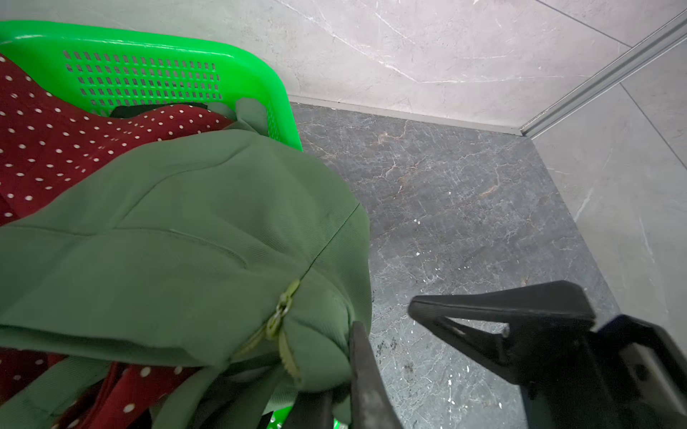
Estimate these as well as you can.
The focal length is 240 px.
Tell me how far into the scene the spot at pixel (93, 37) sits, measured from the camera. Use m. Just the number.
0.237

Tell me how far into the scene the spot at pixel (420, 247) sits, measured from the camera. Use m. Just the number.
0.386

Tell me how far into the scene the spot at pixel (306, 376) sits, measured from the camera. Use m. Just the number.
0.066

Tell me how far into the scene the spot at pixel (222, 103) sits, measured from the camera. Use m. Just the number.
0.313

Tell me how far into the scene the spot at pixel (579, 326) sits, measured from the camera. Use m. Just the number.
0.112

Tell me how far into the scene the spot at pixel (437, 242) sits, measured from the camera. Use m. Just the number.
0.403

